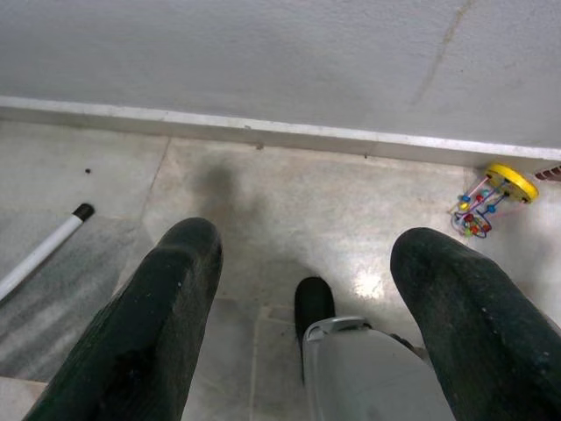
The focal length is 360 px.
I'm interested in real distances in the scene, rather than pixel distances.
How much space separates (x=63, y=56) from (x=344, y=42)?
368 millimetres

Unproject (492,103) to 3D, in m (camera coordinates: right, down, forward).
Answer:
(0.261, -0.132, 0.443)

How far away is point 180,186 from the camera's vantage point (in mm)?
703

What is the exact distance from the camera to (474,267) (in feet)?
0.239

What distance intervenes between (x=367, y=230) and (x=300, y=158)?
18.6 cm

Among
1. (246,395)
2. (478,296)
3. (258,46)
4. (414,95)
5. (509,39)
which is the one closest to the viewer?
(478,296)

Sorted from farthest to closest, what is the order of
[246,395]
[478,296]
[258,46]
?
1. [246,395]
2. [258,46]
3. [478,296]

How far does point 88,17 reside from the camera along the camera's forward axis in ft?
1.242

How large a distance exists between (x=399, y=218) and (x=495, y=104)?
10.44 inches

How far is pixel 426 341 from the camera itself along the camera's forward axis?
8.6cm

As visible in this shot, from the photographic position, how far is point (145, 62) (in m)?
0.457

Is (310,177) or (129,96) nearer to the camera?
(129,96)

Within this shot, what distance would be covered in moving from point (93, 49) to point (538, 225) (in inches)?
29.83

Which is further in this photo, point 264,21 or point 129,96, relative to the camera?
point 129,96

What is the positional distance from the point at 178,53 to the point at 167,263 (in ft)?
1.371

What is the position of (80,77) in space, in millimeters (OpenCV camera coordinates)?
(-298, -194, 524)

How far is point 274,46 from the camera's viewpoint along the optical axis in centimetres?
38.7

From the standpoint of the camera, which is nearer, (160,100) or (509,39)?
(509,39)

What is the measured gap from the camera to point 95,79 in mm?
524

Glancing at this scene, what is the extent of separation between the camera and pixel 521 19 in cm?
30.1

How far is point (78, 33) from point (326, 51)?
0.287 m

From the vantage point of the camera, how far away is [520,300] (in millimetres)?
64

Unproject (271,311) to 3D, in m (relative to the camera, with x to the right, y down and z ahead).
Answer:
(-0.021, 0.188, 0.656)
